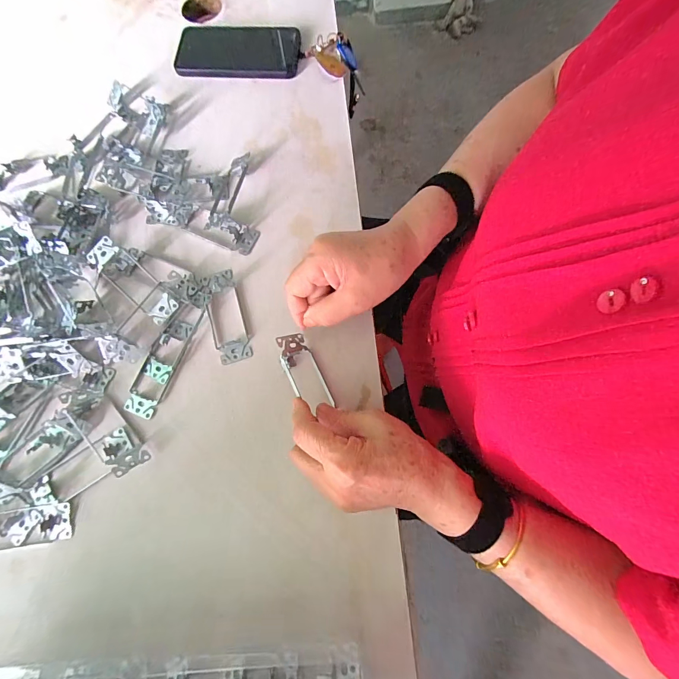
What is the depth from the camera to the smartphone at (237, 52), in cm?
44.8
